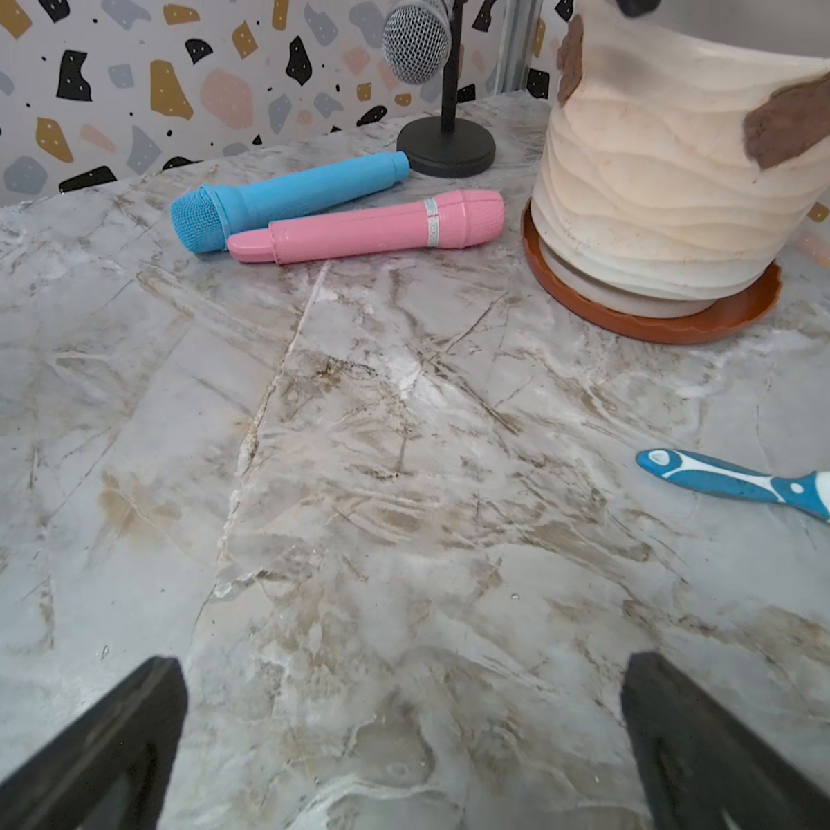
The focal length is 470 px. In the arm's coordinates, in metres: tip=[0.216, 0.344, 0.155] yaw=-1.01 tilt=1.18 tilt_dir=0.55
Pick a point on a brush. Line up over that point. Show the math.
Brush: at (828, 503)
Spot straight below the gripper: (396, 767)
Error right in the image ≈ 0.245 m
Error up in the image ≈ 0.115 m
Image right, in the arm's axes = (cos(yaw), sin(yaw)) = (cos(-1.01), sin(-1.01)) = (0.532, -0.847)
Image up, in the arm's axes = (-sin(yaw), cos(yaw)) = (0.847, 0.532)
Move = error right × image right + error up × image up = 0.245 × (0.532, -0.847) + 0.115 × (0.847, 0.532) = (0.228, -0.146) m
New position = tip + move = (0.216, 0.344) + (0.228, -0.146) = (0.444, 0.198) m
Length of the move = √(0.228² + (-0.146)²) = 0.271 m
Lined up before moving (within 0.02 m)? 0.271 ≥ 0.02, so no
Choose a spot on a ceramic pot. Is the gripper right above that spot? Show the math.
Ceramic pot: at (684, 200)
Spot straight below the gripper: (396, 767)
Error right in the image ≈ 0.174 m
Error up in the image ≈ 0.262 m
Image right, in the arm's axes = (cos(yaw), sin(yaw)) = (cos(-1.01), sin(-1.01)) = (0.532, -0.847)
Image up, in the arm's axes = (-sin(yaw), cos(yaw)) = (0.847, 0.532)
Move = error right × image right + error up × image up = 0.174 × (0.532, -0.847) + 0.262 × (0.847, 0.532) = (0.314, -0.008) m
New position = tip + move = (0.216, 0.344) + (0.314, -0.008) = (0.530, 0.336) m
Length of the move = √(0.314² + (-0.008)²) = 0.314 m
Lined up (within 0.02 m)? 0.314 ≥ 0.02, so no
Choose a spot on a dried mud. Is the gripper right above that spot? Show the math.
Dried mud: at (796, 117)
Spot straight below the gripper: (396, 767)
Error right in the image ≈ 0.205 m
Error up in the image ≈ 0.249 m
Image right, in the arm's axes = (cos(yaw), sin(yaw)) = (cos(-1.01), sin(-1.01)) = (0.532, -0.847)
Image up, in the arm's axes = (-sin(yaw), cos(yaw)) = (0.847, 0.532)
Move = error right × image right + error up × image up = 0.205 × (0.532, -0.847) + 0.249 × (0.847, 0.532) = (0.320, -0.041) m
New position = tip + move = (0.216, 0.344) + (0.320, -0.041) = (0.536, 0.303) m
Length of the move = √(0.320² + (-0.041)²) = 0.323 m
Lined up (within 0.02 m)? 0.323 ≥ 0.02, so no
